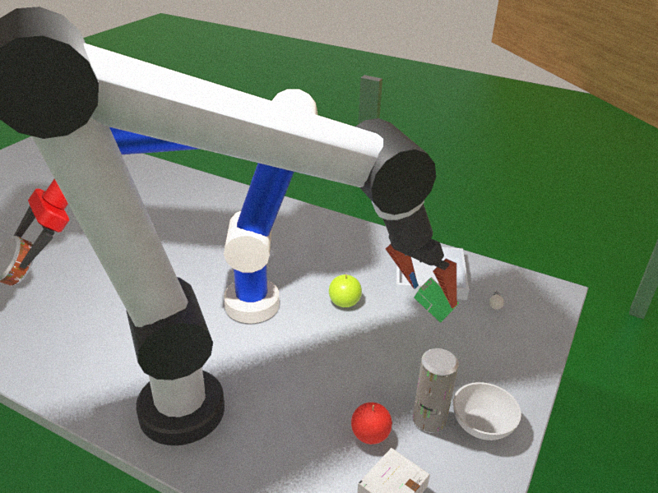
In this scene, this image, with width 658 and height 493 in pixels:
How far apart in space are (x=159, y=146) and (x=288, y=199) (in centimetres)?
53.0

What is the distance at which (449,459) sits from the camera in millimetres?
908

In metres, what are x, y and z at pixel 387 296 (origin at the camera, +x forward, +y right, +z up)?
(1.217, 0.116, -0.098)

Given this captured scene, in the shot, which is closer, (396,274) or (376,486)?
(376,486)

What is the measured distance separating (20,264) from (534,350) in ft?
2.991

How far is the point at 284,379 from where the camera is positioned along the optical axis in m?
1.029

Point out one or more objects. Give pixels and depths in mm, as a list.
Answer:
- bowl (486, 411): 980 mm
- can (13, 260): 1058 mm
- box (433, 300): 1029 mm

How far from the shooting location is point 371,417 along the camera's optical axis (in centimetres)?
89.9

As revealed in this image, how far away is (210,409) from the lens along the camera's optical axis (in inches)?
36.55

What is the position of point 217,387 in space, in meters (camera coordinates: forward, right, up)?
(0.965, -0.175, -0.221)

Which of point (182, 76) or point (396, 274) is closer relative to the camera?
point (182, 76)

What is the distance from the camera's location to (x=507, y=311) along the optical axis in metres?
1.190

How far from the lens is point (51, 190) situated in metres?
1.065

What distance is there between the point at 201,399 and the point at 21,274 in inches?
16.25

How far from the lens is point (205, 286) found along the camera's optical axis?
1.227 m

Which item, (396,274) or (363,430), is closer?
(363,430)

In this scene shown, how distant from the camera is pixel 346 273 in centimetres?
127.5

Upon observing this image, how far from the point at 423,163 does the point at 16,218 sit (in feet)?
3.361
